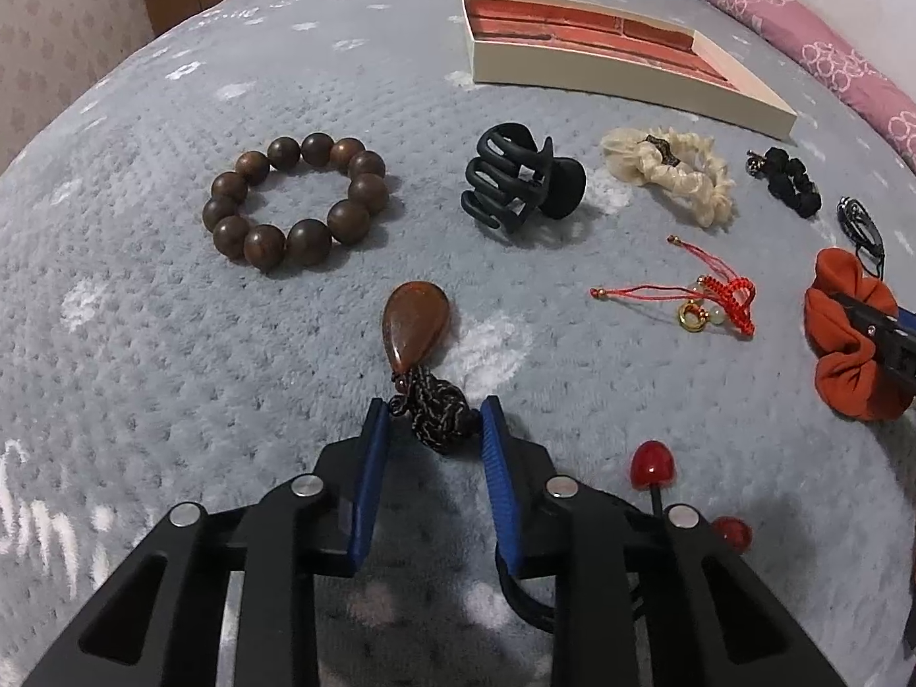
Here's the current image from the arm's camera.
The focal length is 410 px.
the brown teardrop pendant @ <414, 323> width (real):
2 cm.
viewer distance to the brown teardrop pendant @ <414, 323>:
14 cm.
